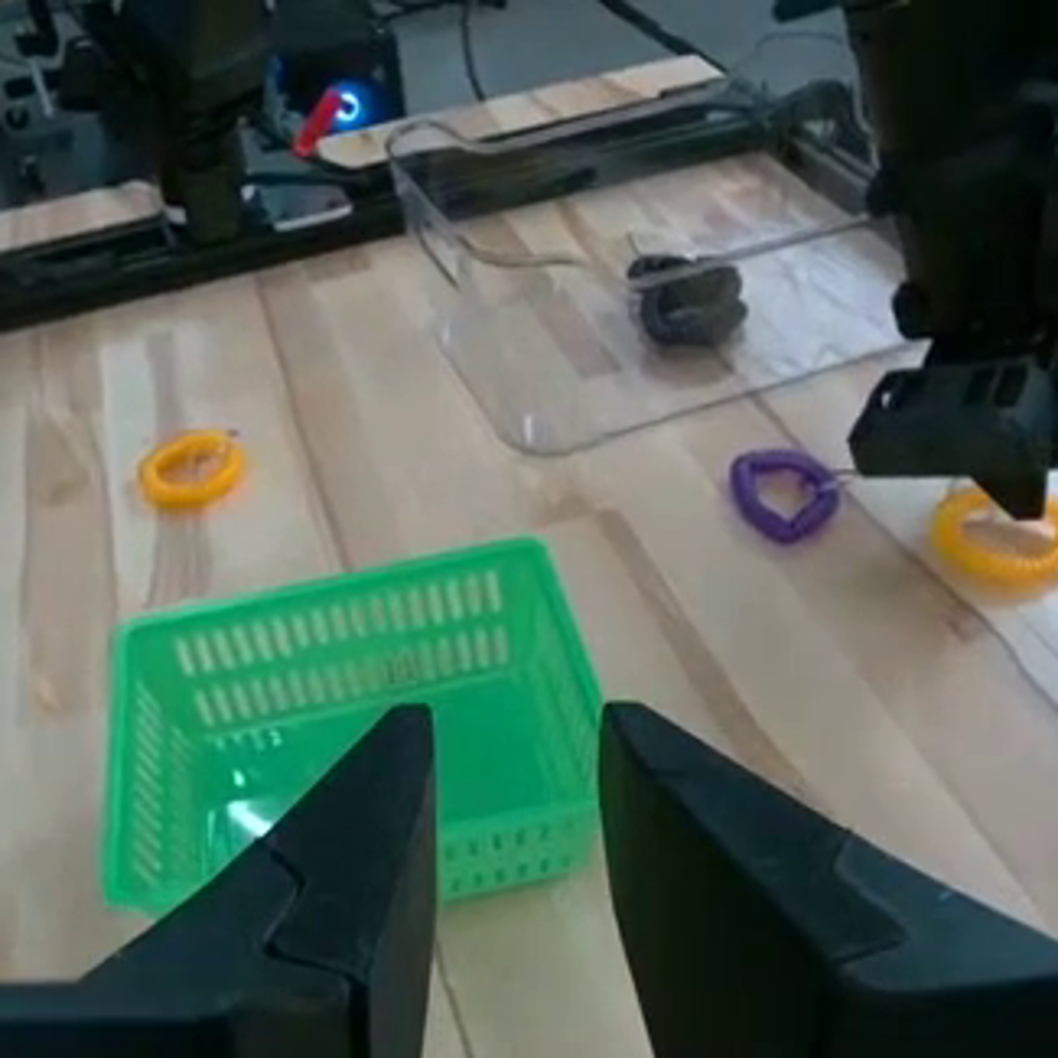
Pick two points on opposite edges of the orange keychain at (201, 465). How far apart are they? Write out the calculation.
Actual size ≈ 5.1 cm
Endpoints: (145, 494), (238, 447)
Size in pixels = √((238 − 145)² + (494 − 447)²) = 104 px
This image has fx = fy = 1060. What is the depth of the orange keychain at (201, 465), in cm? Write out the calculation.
Depth = focal length × actual size / size in pixels = 1060 × 5.1 / 104 = 52.0 cm
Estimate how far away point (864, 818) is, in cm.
34.4
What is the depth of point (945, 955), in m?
0.060
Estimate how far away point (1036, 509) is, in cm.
40.1
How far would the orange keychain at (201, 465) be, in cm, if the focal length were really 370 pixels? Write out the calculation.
Depth = focal length × actual size / size in pixels = 370 × 5.1 / 104 = 18.1 cm
